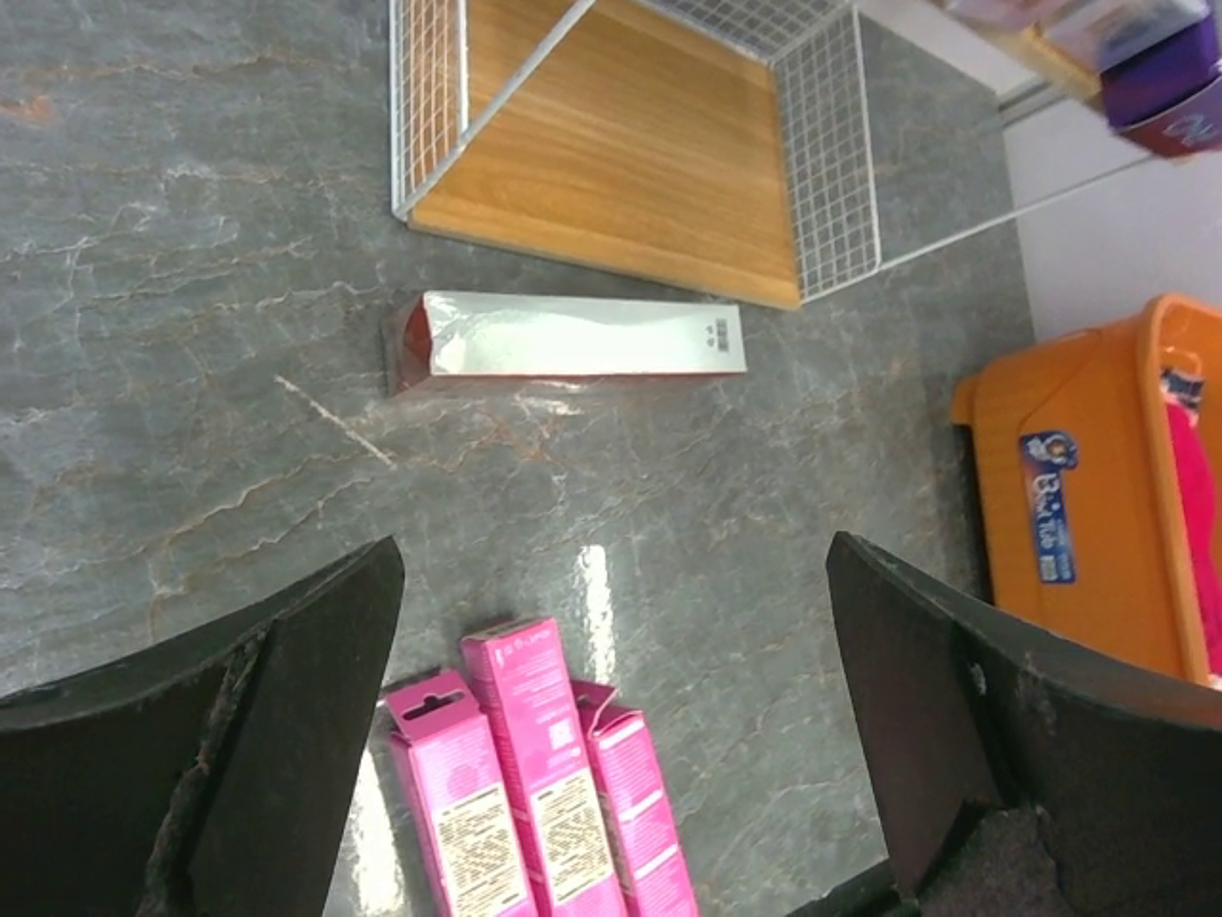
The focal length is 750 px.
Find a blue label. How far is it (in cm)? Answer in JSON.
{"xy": [1051, 453], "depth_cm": 58.3}
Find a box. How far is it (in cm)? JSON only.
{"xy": [516, 660], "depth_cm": 35.0}
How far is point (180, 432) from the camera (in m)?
0.31
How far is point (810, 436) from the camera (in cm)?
54.8
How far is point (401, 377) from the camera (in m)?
0.34
